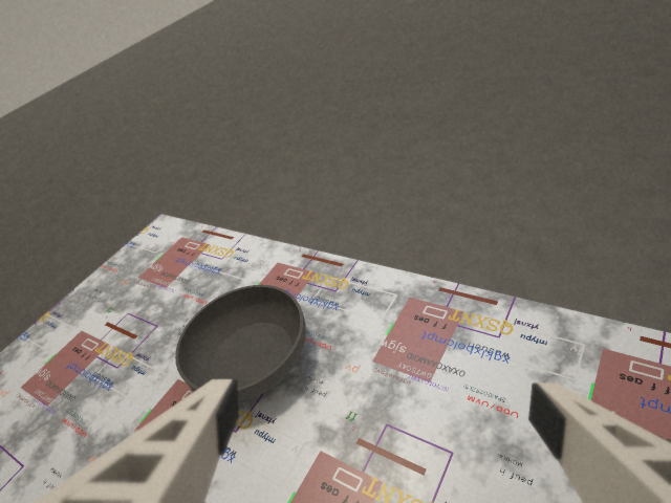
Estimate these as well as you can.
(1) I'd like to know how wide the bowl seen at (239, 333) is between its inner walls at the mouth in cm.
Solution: 12
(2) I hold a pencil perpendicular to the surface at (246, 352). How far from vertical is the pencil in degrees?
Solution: 0
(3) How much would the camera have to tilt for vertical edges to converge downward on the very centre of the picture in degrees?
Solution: 50
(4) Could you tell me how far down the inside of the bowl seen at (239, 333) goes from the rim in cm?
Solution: 4
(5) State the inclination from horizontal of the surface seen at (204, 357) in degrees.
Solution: 42
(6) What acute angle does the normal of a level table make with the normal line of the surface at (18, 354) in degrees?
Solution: 0
